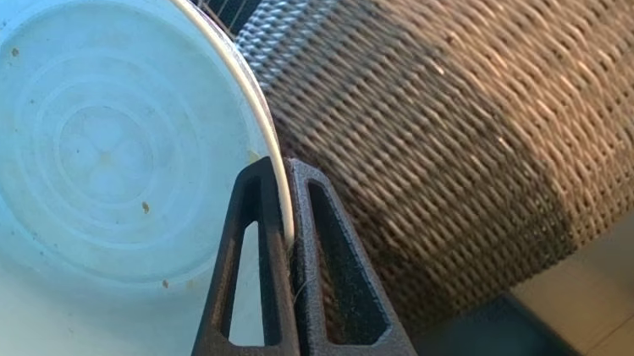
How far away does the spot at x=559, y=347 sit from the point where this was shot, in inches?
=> 28.0 inches
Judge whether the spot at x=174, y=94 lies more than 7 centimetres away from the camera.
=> Yes
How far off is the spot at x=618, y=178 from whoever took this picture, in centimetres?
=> 49.7 centimetres
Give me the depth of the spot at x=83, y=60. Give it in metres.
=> 0.151 metres
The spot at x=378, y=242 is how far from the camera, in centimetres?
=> 45.9 centimetres
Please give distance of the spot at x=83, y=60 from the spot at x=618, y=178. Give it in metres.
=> 0.469 metres
